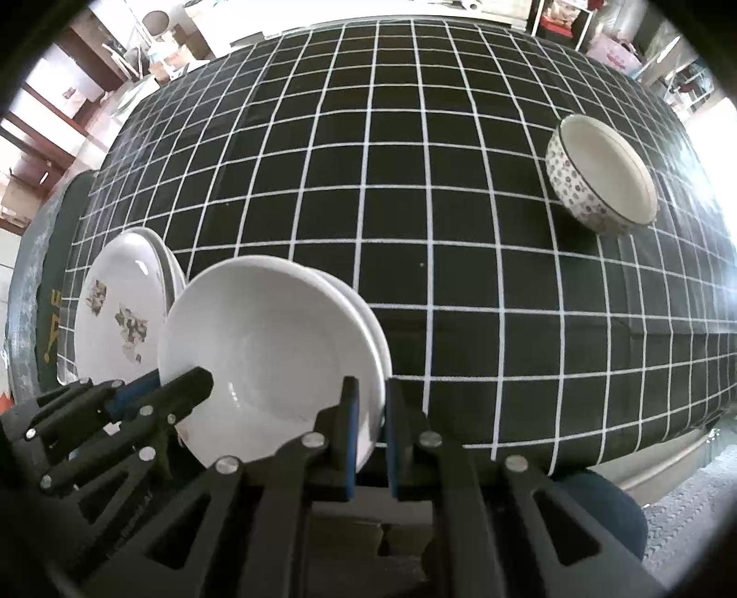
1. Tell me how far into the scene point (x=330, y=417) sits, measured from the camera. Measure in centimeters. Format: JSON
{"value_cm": 9.4}
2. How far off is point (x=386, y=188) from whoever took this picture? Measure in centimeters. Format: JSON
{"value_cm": 21.0}
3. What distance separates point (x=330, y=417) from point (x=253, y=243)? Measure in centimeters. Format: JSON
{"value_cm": 17.5}
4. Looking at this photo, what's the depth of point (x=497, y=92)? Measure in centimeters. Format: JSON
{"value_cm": 21.8}
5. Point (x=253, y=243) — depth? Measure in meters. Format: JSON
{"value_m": 0.216}
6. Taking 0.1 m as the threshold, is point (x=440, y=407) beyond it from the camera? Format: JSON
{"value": true}
